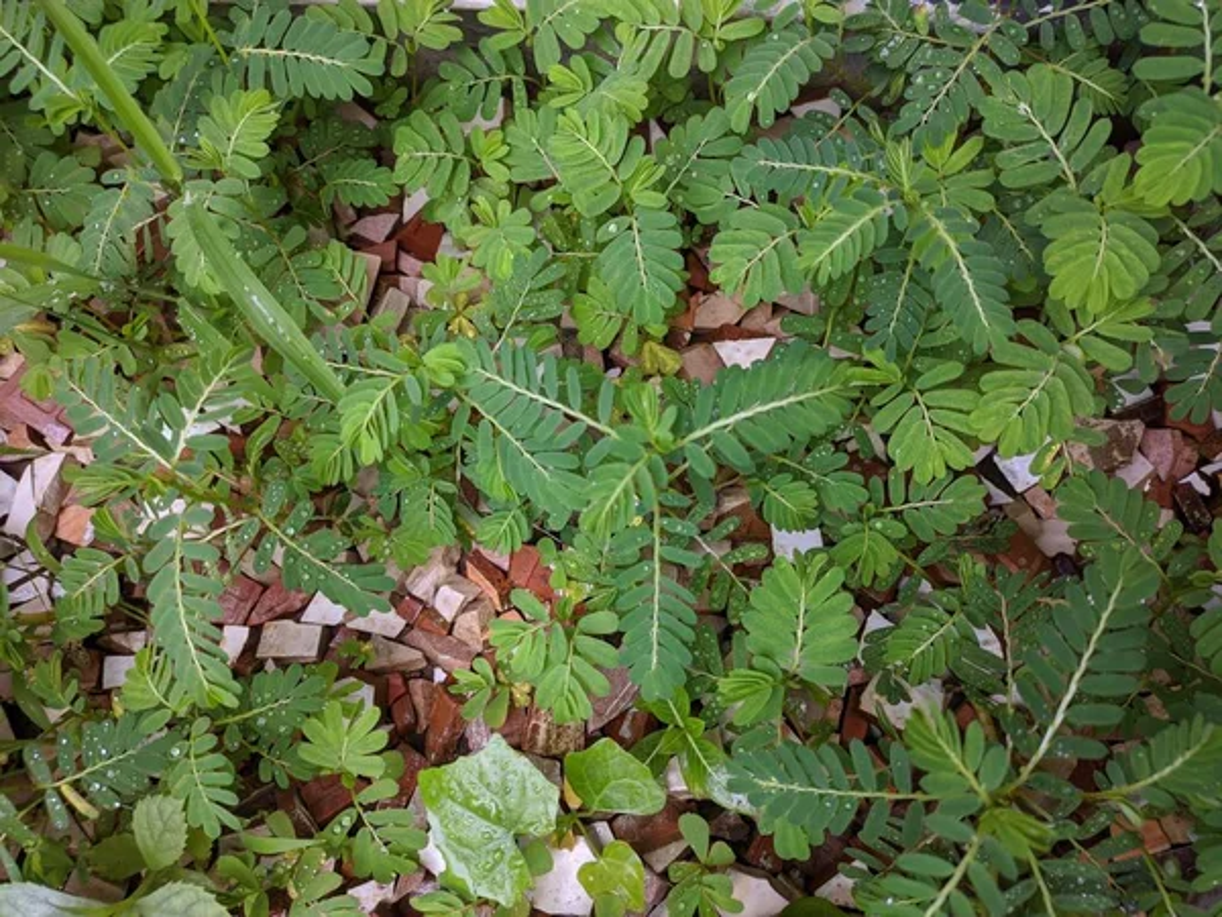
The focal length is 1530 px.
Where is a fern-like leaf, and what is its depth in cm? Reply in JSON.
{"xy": [188, 608], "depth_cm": 46.3}
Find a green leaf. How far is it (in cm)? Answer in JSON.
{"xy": [259, 304], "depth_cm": 43.9}
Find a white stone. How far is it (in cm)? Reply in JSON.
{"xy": [903, 708], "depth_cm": 49.5}
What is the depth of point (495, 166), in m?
0.50
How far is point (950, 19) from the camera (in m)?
0.48
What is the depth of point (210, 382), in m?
0.47
